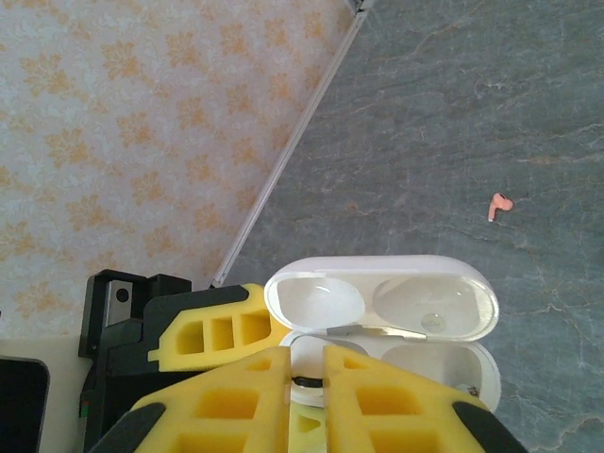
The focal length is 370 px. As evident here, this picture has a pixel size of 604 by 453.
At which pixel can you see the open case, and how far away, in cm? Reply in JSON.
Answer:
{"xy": [438, 364], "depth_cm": 9.7}

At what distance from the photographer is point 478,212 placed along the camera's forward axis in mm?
427

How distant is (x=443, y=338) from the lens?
9.4cm

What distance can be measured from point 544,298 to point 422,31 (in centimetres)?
44.6

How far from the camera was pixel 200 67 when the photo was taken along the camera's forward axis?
0.594 metres

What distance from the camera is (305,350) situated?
0.107 m

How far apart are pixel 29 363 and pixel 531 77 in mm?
544

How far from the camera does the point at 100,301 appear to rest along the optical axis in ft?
0.504

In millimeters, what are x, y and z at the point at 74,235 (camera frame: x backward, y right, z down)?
(-540, -342, 18)

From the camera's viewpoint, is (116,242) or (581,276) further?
(116,242)

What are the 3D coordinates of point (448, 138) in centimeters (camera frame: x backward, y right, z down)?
(-48.6, 18.9, -11.3)

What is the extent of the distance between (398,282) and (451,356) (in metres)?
0.025

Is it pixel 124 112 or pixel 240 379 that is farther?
pixel 124 112

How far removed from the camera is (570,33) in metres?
0.442

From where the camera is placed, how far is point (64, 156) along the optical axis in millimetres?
502

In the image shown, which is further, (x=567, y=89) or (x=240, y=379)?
(x=567, y=89)

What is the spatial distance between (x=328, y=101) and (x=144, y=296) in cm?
56.0

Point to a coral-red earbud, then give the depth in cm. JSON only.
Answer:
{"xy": [498, 202], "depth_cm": 40.7}

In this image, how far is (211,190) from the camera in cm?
67.5
